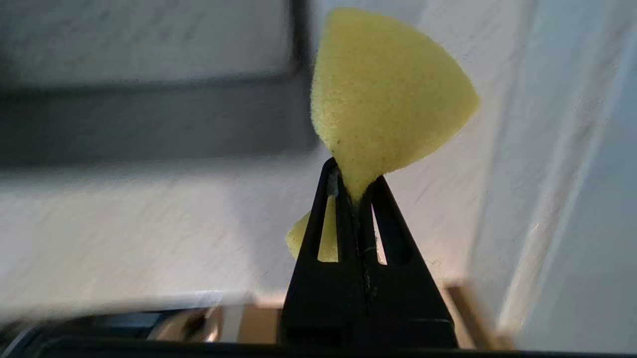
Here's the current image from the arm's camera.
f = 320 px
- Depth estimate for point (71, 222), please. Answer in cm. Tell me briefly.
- 20 centimeters, roughly.
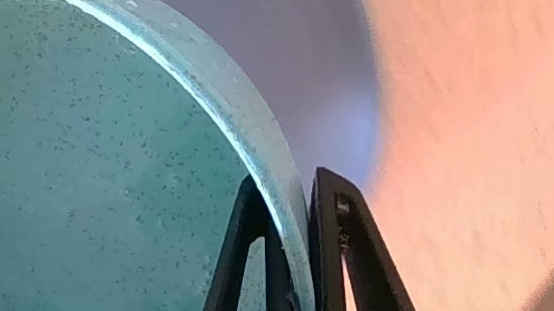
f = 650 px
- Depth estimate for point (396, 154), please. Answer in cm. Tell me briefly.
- 26 centimeters, roughly.
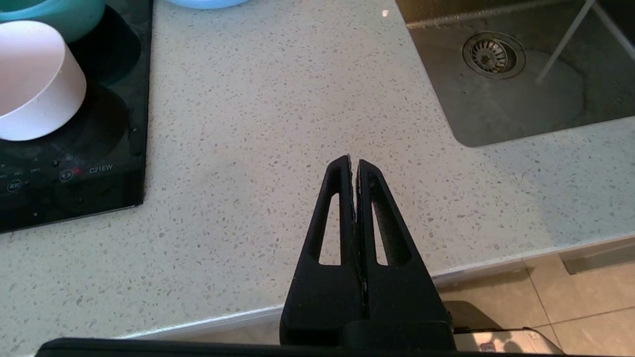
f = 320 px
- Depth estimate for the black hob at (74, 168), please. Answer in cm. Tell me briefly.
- 30 centimeters, roughly.
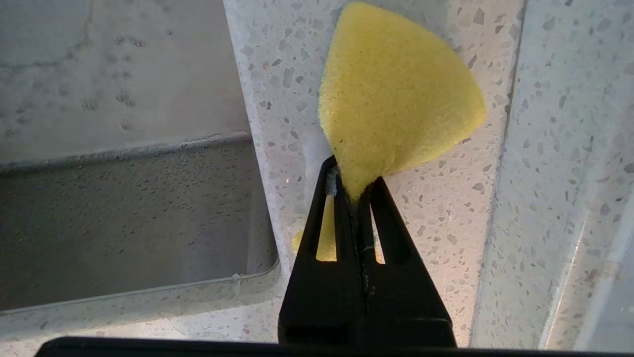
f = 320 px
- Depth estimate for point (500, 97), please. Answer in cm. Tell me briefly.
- 13 centimeters, roughly.
